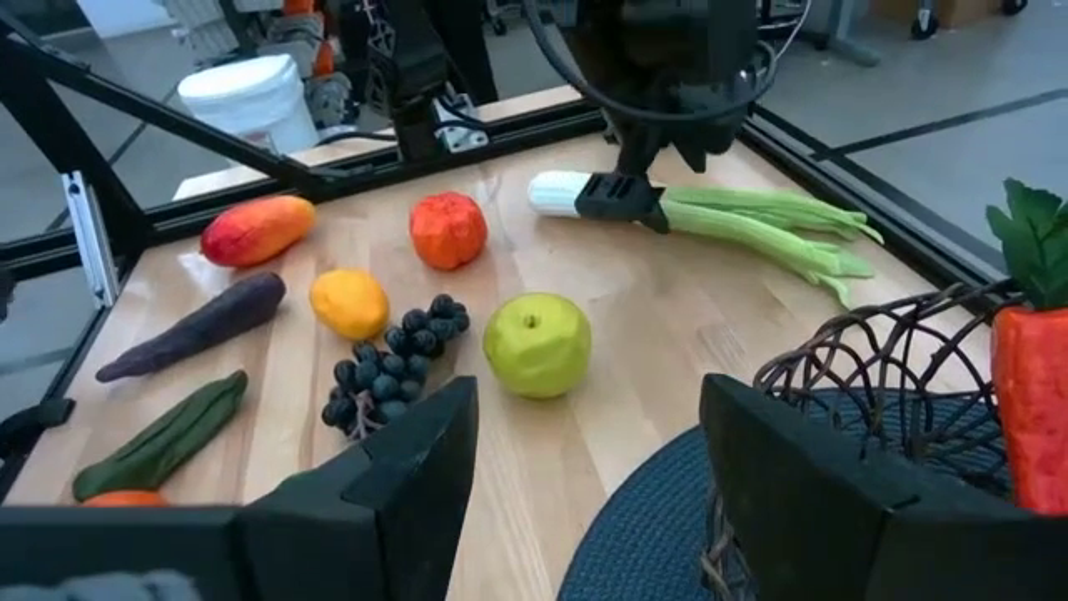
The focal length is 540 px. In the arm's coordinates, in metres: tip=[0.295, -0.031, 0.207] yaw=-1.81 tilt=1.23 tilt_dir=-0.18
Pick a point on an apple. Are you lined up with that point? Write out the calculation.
Apple: pixel (536, 339)
Going straight down, the gripper lands: below the image
Offset right in the image ≈ -0.038 m
Offset up in the image ≈ 0.183 m
Image right, in the arm's axes = (cos(yaw), sin(yaw)) = (cos(-1.81), sin(-1.81)) = (-0.237, -0.972)
Image up, in the arm's axes = (-sin(yaw), cos(yaw)) = (0.972, -0.237)
Move = offset right × image right + offset up × image up = -0.038 × (-0.237, -0.972) + 0.183 × (0.972, -0.237) = (0.187, -0.006) m
Goal = tip + move = (0.295, -0.031) + (0.187, -0.006) = (0.482, -0.037) m
Distance to move = √(0.187² + (-0.006)²) = 0.187 m
Lined up (within 0.02 m)? 0.187 ≥ 0.02, so no
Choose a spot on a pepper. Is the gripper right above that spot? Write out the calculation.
Pepper: pixel (142, 464)
Going straight down, the gripper lands: below the image
Offset right in the image ≈ -0.318 m
Offset up in the image ≈ 0.136 m
Image right, in the arm's axes = (cos(yaw), sin(yaw)) = (cos(-1.81), sin(-1.81)) = (-0.237, -0.972)
Image up, in the arm's axes = (-sin(yaw), cos(yaw)) = (0.972, -0.237)
Move = offset right × image right + offset up × image up = -0.318 × (-0.237, -0.972) + 0.136 × (0.972, -0.237) = (0.208, 0.277) m
Goal = tip + move = (0.295, -0.031) + (0.208, 0.277) = (0.503, 0.246) m
Distance to move = √(0.208² + 0.277²) = 0.346 m
Lined up (within 0.02 m)? 0.346 ≥ 0.02, so no
